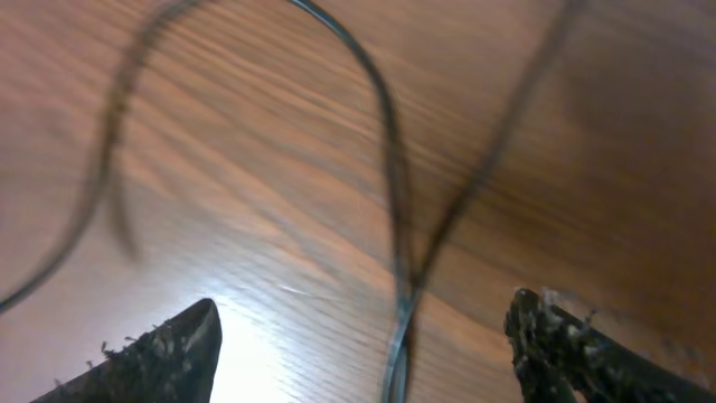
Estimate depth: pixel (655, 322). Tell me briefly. The camera is separated from pixel (655, 322) by 18.2 cm.
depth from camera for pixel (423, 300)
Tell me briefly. The photo places pixel (423, 300) at a depth of 19.1 cm.
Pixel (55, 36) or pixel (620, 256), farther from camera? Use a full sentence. Of the pair pixel (55, 36) and pixel (620, 256), the one farther out is pixel (55, 36).
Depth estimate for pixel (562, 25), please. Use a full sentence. The distance from the camera to pixel (562, 25) comes out to 19.9 cm.
